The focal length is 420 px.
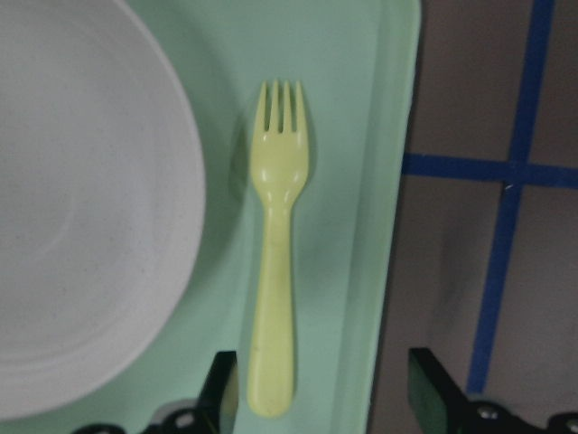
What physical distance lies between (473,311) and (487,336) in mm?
15

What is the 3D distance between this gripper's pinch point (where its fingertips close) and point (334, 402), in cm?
5.7

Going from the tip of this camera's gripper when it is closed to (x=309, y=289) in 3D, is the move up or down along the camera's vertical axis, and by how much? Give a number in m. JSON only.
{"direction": "up", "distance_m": 0.024}

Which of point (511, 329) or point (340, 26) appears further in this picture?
point (511, 329)

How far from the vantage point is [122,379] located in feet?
0.664

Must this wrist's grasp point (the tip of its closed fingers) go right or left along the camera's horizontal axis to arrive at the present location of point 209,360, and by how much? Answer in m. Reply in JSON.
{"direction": "left", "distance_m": 0.051}

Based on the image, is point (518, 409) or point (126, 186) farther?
point (518, 409)

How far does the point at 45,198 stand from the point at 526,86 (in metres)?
0.224

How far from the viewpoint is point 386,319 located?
0.203 m

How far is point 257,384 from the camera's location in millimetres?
197

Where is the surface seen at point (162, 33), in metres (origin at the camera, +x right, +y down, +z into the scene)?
(-0.056, -0.081, 0.183)

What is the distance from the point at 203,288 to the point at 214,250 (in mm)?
19

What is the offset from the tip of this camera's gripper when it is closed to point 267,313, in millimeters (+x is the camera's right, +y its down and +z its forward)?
(-23, -14, 33)

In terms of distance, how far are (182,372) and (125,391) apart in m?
0.030

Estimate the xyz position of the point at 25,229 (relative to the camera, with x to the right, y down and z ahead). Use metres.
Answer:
(-0.120, 0.005, 0.190)

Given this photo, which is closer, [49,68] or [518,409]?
[49,68]

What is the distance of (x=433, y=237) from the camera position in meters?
0.199

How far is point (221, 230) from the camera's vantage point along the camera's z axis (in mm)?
194

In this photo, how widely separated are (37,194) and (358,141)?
0.483 feet

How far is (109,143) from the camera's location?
186 mm

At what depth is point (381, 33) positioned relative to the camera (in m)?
0.186

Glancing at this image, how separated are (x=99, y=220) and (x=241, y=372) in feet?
0.322

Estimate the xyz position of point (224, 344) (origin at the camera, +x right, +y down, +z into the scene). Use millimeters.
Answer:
(-32, 61, 201)

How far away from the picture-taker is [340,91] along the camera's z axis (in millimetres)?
189

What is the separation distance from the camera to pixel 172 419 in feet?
0.351
